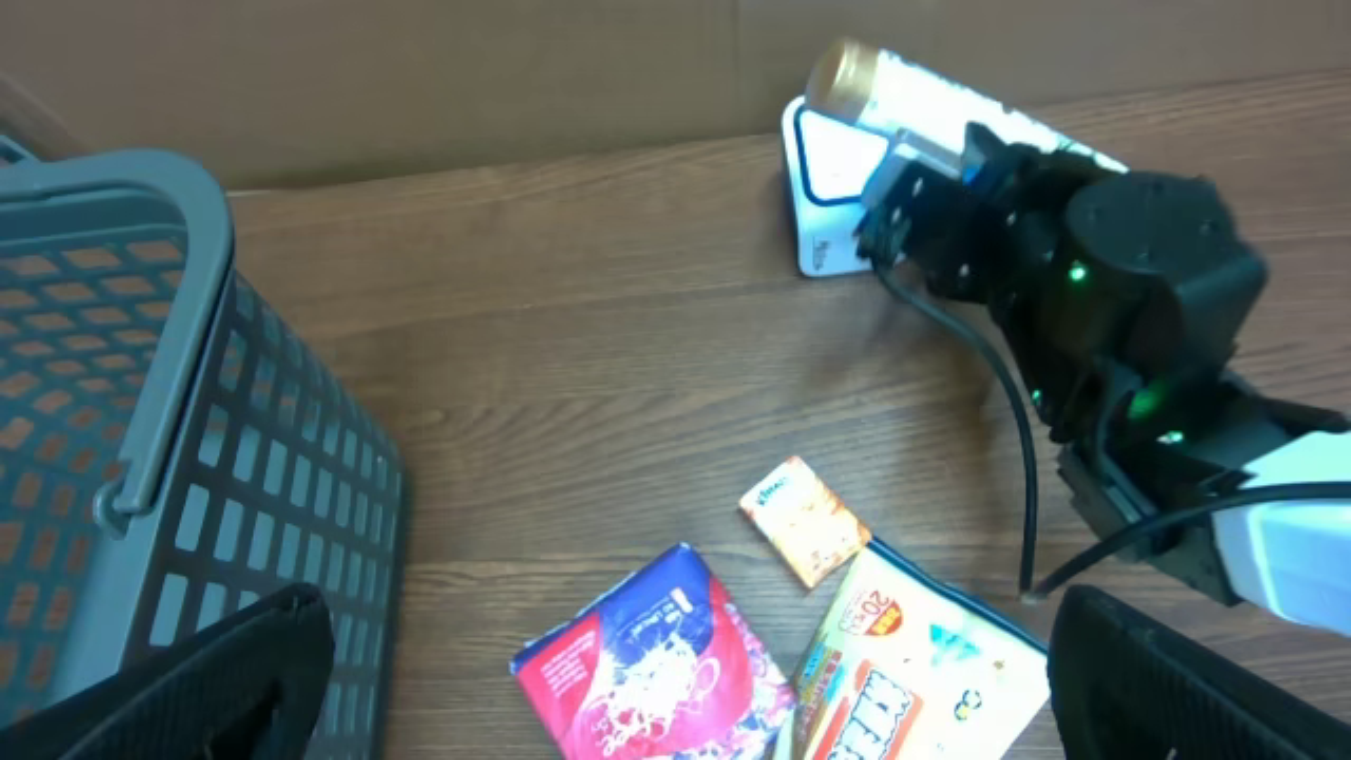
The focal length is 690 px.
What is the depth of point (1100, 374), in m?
0.300
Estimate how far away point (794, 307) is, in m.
0.553
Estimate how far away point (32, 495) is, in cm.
45.5
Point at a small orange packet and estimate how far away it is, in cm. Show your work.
Pixel: (794, 507)
Edge pixels: (767, 475), (841, 562)
Size in the image = √((841 - 767)² + (562 - 475)²) = 114 px
True size ≈ 7.4 cm
Depth = focal length × true size / size in the image = 690 × 7.4 / 114 = 44.8 cm
